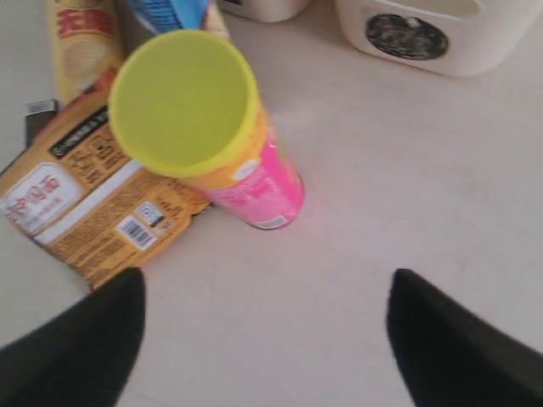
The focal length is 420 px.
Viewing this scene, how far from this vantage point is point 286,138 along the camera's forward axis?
15.90 inches

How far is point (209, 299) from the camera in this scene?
1.240 feet

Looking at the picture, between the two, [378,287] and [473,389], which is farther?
[378,287]

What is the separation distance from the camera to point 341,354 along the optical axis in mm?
346

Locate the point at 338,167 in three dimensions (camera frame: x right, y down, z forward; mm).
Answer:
(63, -17, 387)

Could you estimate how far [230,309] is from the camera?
1.222 ft

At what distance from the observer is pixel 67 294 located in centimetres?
40.4

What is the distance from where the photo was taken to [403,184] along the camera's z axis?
1.221ft

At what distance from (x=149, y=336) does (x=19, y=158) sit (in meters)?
0.187

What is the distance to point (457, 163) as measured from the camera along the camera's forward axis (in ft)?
1.208

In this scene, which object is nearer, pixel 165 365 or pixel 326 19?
pixel 165 365

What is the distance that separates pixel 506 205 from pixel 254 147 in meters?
0.250

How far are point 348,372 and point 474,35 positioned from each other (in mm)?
279

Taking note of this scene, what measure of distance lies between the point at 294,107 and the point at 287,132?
0.027 m

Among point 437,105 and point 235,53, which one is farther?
point 437,105

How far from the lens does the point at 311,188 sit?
0.387m

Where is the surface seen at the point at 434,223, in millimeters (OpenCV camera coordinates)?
(141, 32, 359)
